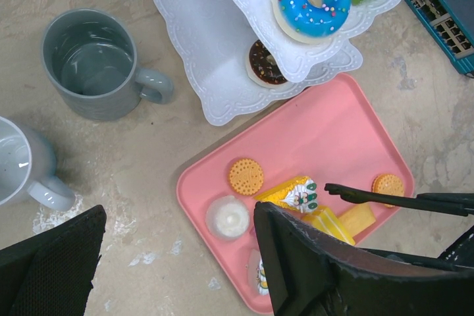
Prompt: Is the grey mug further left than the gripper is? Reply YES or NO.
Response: YES.

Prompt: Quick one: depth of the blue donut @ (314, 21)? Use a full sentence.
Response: In camera coordinates, the blue donut @ (314, 21) has a depth of 23 cm.

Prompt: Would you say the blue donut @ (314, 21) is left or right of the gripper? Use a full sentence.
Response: To reach the blue donut @ (314, 21), the hand has to go right.

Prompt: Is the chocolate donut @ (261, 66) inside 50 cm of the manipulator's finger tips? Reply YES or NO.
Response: YES.

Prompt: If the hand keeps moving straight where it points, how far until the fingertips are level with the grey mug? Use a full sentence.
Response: The axial distance from the jaws to the grey mug is 23 cm.

